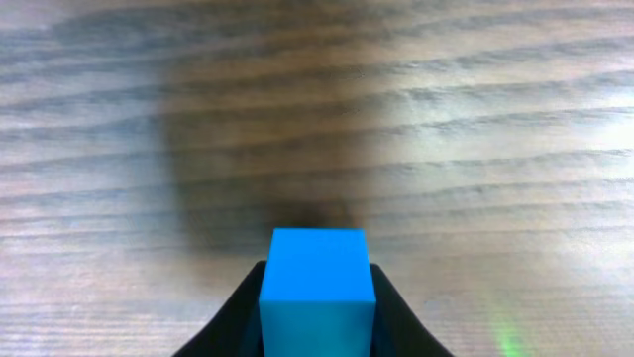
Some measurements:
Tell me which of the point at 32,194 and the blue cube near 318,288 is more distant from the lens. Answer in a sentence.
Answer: The point at 32,194 is further away.
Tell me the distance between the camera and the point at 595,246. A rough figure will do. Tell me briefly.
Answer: 11 cm, roughly.
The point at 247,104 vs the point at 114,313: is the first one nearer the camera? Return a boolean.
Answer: True
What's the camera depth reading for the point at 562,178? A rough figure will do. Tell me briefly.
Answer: Approximately 9 cm.
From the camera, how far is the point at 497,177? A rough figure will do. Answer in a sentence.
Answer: I'd say 9 cm.
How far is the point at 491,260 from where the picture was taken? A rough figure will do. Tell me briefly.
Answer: 11 cm from the camera.
